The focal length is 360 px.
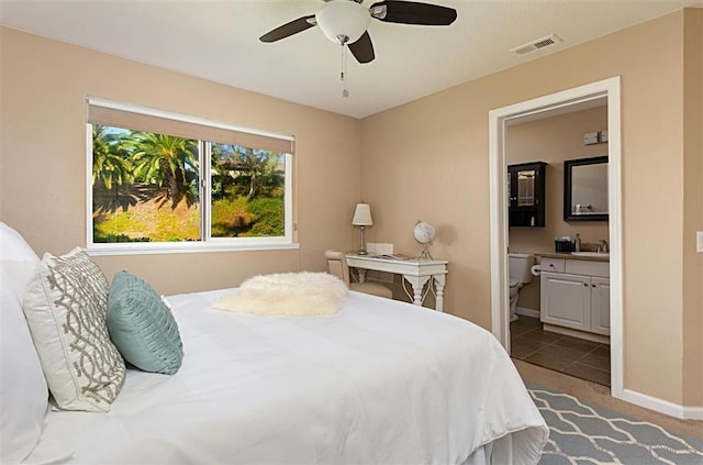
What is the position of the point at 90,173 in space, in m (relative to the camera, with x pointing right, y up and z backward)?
(-1.93, 0.44, -2.68)

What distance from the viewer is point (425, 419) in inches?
47.2

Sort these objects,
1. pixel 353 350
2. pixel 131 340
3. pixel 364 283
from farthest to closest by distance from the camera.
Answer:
pixel 364 283
pixel 353 350
pixel 131 340

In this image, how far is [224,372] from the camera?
1.11 m

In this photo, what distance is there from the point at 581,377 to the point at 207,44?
366 centimetres

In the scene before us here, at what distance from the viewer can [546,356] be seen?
3.18 meters

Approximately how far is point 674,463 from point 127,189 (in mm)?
3850

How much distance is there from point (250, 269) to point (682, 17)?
361 cm

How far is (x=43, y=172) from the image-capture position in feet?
8.07

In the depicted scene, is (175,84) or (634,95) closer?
(634,95)

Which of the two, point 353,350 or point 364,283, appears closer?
point 353,350

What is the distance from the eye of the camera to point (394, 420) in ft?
3.69

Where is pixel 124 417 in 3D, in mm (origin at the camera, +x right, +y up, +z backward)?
(-540, -440, -862)

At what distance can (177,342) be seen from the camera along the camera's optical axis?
1.21 metres

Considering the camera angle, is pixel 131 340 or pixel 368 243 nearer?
pixel 131 340

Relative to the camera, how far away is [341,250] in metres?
4.14

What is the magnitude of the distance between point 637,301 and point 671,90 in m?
1.31

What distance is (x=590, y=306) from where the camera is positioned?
139 inches

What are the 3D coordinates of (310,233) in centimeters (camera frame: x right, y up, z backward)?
(-44, -1, -386)

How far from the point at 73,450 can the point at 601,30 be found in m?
3.27

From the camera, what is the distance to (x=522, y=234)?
4.66m

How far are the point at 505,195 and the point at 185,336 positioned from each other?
8.72 ft

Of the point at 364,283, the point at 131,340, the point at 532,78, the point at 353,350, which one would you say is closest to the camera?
the point at 131,340
